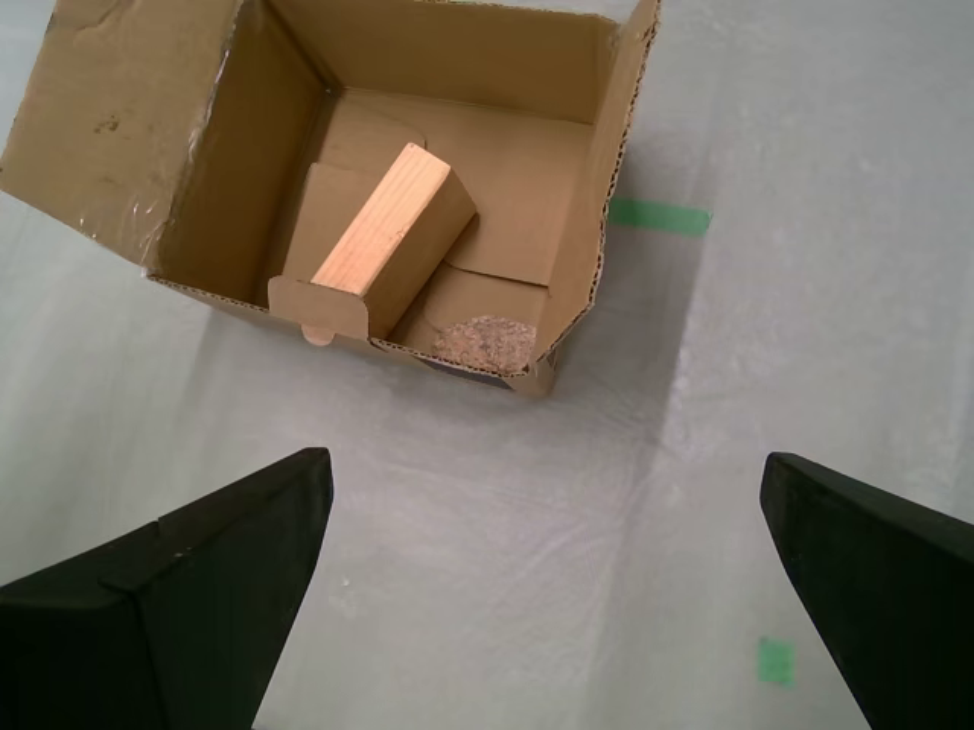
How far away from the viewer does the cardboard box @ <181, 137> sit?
13.5 in.

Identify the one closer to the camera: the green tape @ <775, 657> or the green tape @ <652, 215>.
The green tape @ <775, 657>.

